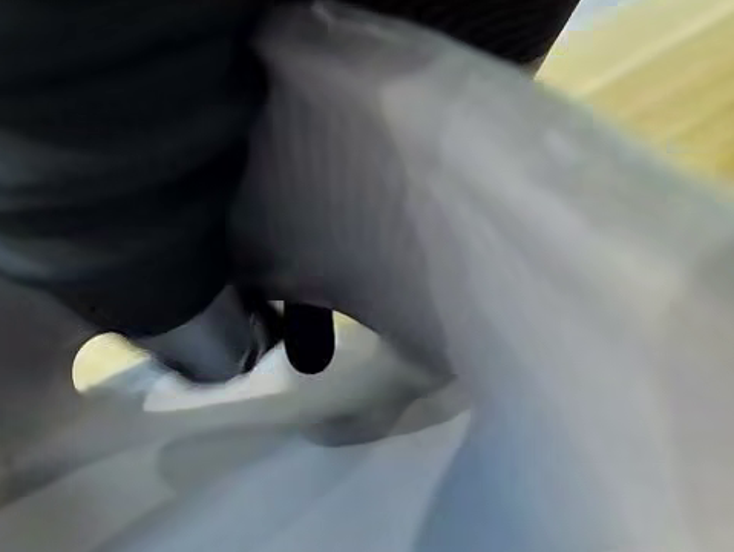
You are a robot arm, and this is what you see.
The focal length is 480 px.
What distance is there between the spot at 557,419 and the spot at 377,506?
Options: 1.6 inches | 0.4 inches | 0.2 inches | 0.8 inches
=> 1.6 inches
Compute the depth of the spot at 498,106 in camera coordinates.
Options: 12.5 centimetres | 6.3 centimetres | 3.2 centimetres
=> 6.3 centimetres
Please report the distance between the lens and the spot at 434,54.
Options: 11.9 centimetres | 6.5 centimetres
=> 6.5 centimetres
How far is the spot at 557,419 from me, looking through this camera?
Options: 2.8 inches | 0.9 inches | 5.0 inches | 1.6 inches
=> 2.8 inches
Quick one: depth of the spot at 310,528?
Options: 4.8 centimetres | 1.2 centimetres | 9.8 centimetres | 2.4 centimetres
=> 9.8 centimetres
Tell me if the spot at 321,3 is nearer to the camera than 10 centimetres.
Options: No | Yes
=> Yes
